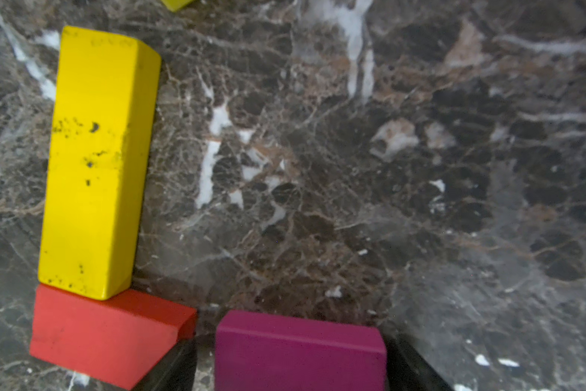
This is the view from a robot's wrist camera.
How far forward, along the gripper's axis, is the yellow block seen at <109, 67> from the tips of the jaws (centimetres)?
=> 3.6
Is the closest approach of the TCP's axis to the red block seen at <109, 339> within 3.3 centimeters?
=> no
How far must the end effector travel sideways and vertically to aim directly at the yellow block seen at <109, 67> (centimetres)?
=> left 6.4 and up 8.8
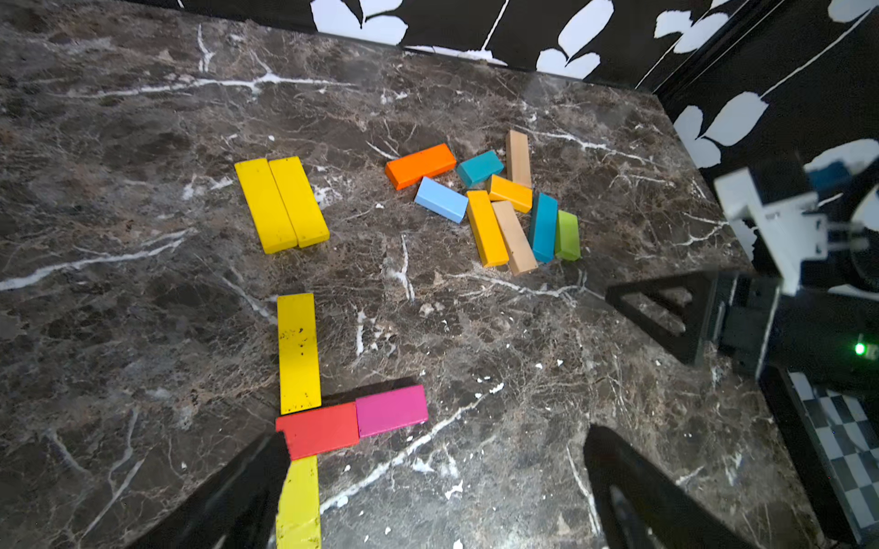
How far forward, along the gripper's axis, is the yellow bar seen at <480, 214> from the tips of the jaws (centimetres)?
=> 29.7
